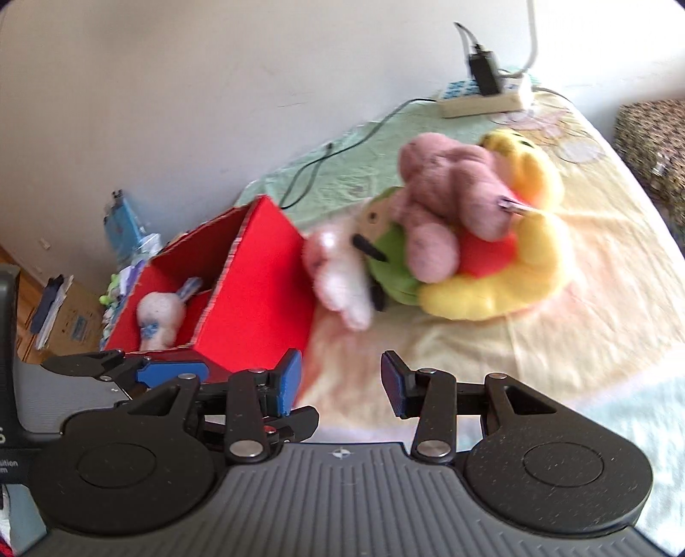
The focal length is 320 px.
The box at <266, 274> has a depth from the camera of 309 mm.
Ranking the bunny at <159, 319> and the point at <85, 230> by depth, the farther comes out as the point at <85, 230>.
The Euclidean distance from the point at <168, 282> to the bunny at <159, 319> measures 122 mm.
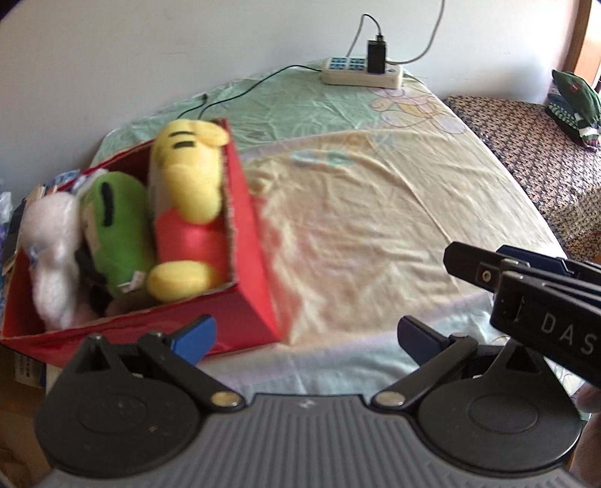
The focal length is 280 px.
The patterned stool at <526, 150> has a depth from the camera of 578 mm.
Ranking the power strip at <363, 73> and the red shirt at <193, 241> by depth, the farther comes out as the power strip.
The Euclidean distance from the point at <346, 153> to the red shirt at <193, 241> measures 285 mm.
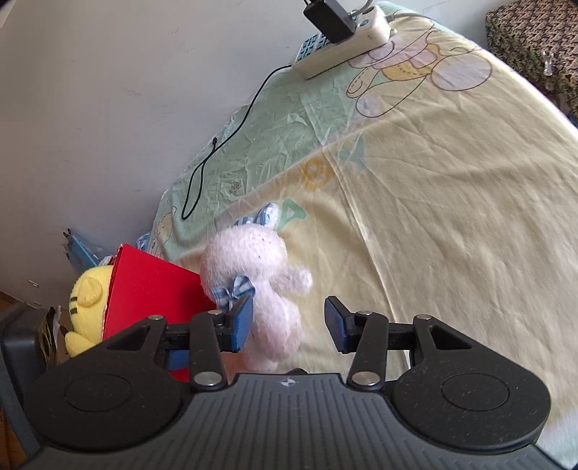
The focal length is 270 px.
The red box at <151, 289> has a depth from the camera of 255 mm.
Ranking the yellow plush toy at <86, 303> and the point at <193, 68> by depth, the farther comes out as the point at <193, 68>.
The Euclidean distance from the red box at <151, 289> to the wall at <108, 90> measures 519 mm.
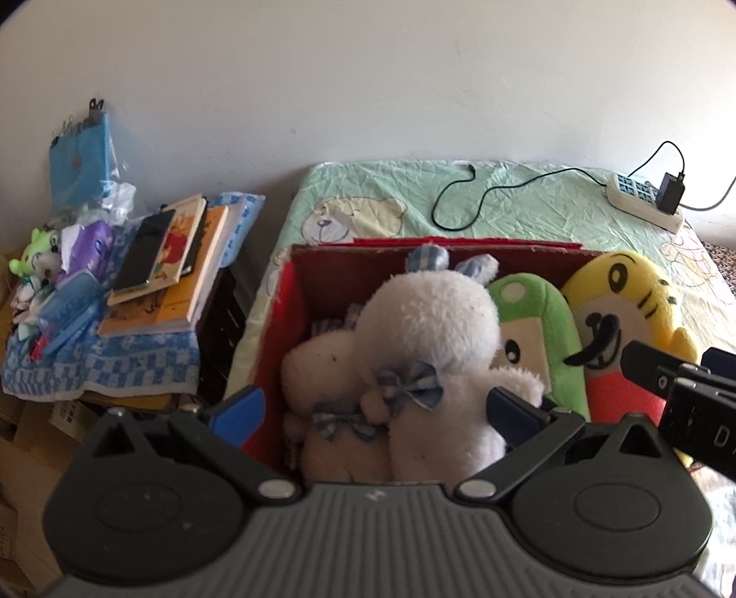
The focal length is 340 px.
The yellow tiger at <617, 285> has a depth from the camera of 195 mm.
Ranking the point at <641, 428> and the point at <515, 191> by depth, the farther comes out as the point at <515, 191>.
The Euclidean distance from the big white bunny at <433, 318> to the point at <515, 191> measures 478 mm.
